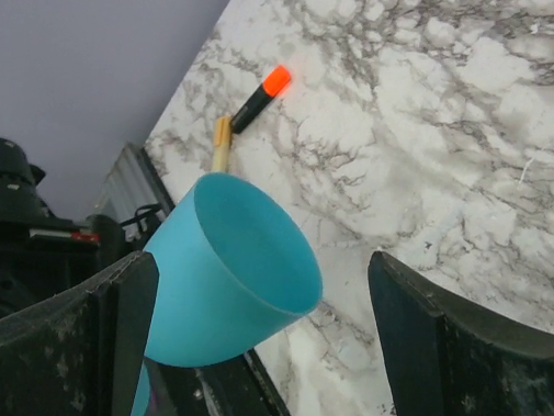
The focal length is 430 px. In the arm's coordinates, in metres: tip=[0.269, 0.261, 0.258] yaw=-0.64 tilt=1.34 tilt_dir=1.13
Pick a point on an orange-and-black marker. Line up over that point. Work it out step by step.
Orange-and-black marker: at (275, 82)
Where the gripper would land: (488, 321)
Offset right in the image: about -0.187 m
Offset up in the image: about 0.302 m
Image right, in the arm's axes = (cos(yaw), sin(yaw)) = (cos(-0.64), sin(-0.64)) = (0.802, -0.597)
Image up, in the arm's axes = (-sin(yaw), cos(yaw)) = (0.597, 0.802)
Move = offset right * image right + offset up * image up = -0.187 * (0.802, -0.597) + 0.302 * (0.597, 0.802) = (0.030, 0.354) m
New position = tip + move = (0.269, 0.261) + (0.030, 0.354) = (0.299, 0.615) m
Distance to move = sqrt(0.030^2 + 0.354^2) = 0.355 m
Lined up before moving (within 0.02 m)? 0.355 >= 0.02, so no
